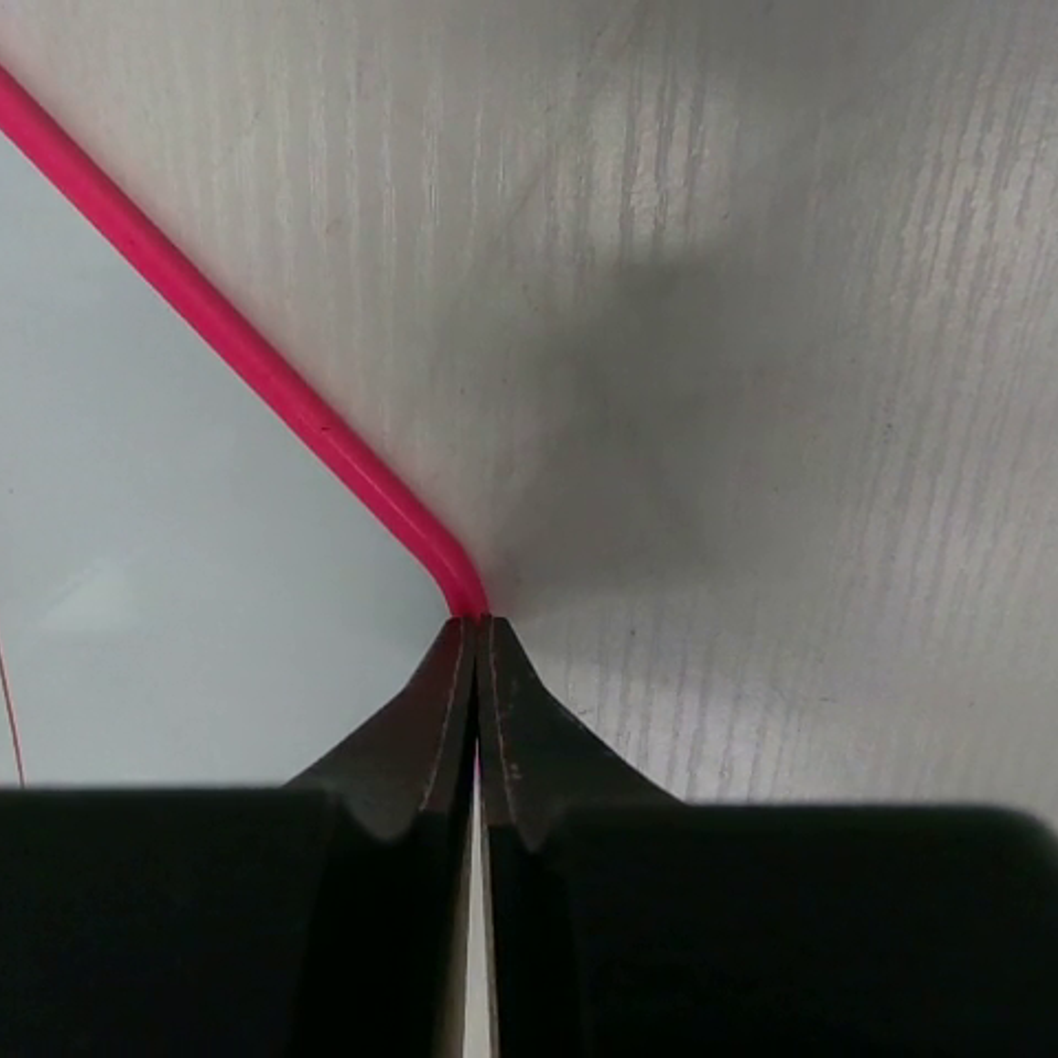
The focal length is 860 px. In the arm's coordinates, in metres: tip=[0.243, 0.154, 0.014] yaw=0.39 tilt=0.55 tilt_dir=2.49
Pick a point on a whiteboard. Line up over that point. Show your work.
Whiteboard: pixel (76, 552)
Going straight down, the gripper lands at: (484, 626)
Error right in the image ≈ -0.089 m
Error up in the image ≈ 0.003 m
Image right, in the arm's axes = (cos(yaw), sin(yaw)) = (cos(0.39), sin(0.39)) = (0.925, 0.380)
Image up, in the arm's axes = (-sin(yaw), cos(yaw)) = (-0.380, 0.925)
Move = error right × image right + error up × image up = -0.089 × (0.925, 0.380) + 0.003 × (-0.380, 0.925) = (-0.083, -0.031) m
Target = tip + move = (0.243, 0.154) + (-0.083, -0.031) = (0.160, 0.123) m
Length of the move = √((-0.083)² + (-0.031)²) = 0.089 m
Lined up before moving (within 0.02 m)? 0.089 ≥ 0.02, so no
